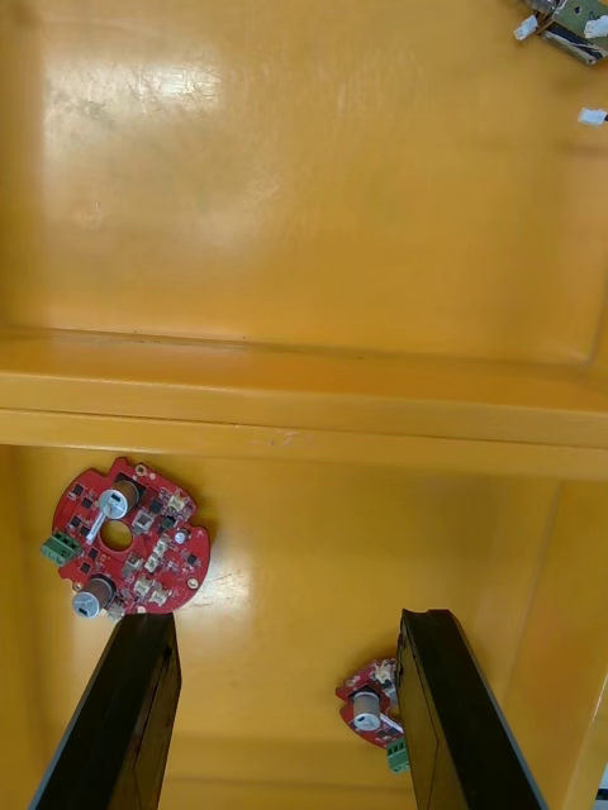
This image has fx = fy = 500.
Which should you avoid if you want the smaller object, the circuit board at column 165, row 561 or the silver cylinder at column 95, row 595? -> the circuit board
To photograph it on a seamless paper sweep, which of the circuit board at column 165, row 561 or the silver cylinder at column 95, row 595 would need the shorter sheet? -> the silver cylinder
Is a right pan the correct fix for the circuit board at column 165, row 561 being off-centre? -> no
